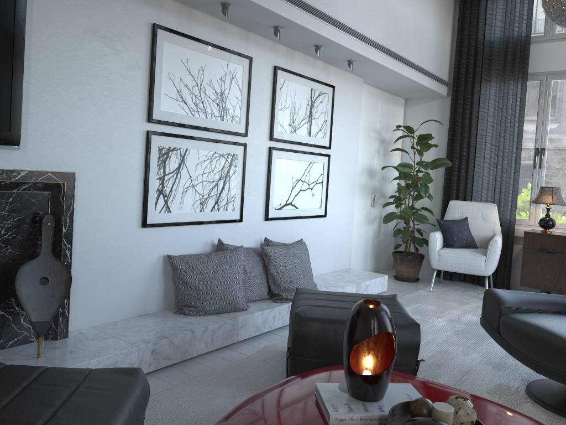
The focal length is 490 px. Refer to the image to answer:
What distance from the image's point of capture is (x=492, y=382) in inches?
95.8

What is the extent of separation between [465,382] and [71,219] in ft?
6.67

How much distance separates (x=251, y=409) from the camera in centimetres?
141

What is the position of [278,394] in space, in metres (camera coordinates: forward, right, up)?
(1.51, -0.01, -0.62)

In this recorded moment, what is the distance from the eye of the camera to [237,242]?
3259 mm

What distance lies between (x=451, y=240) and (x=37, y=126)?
11.7 ft

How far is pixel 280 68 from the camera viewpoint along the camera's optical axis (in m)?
3.45

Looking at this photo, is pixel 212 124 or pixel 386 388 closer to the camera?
pixel 386 388

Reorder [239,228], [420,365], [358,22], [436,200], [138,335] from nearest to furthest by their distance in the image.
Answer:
[138,335], [420,365], [239,228], [358,22], [436,200]

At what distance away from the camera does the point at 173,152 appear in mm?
2759

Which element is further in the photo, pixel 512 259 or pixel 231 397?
pixel 512 259

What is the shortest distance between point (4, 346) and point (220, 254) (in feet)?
3.91

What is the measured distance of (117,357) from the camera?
2.12 metres

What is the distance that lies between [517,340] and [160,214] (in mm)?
1906

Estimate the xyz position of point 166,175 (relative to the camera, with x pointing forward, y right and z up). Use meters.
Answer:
(2.73, -0.65, 0.10)

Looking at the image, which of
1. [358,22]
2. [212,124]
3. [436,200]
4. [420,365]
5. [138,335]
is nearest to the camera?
[138,335]

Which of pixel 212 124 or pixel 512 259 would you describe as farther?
pixel 512 259

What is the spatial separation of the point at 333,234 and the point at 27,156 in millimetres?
2660

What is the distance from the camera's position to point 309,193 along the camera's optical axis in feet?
12.7

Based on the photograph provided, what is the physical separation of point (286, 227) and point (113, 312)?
151 cm

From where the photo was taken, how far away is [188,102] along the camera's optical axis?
111 inches

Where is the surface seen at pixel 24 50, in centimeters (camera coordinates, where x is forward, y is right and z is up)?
(197, -104, 57)

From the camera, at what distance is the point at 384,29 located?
3882 mm
